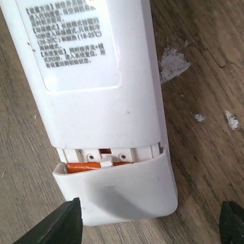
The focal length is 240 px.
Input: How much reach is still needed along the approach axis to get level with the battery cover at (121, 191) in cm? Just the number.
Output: 1.5
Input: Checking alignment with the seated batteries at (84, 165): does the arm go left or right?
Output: left
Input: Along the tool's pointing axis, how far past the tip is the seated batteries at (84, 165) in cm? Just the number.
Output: 2.0
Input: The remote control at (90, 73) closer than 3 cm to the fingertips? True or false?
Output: false
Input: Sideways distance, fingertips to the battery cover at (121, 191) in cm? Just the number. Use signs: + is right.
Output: -1.8
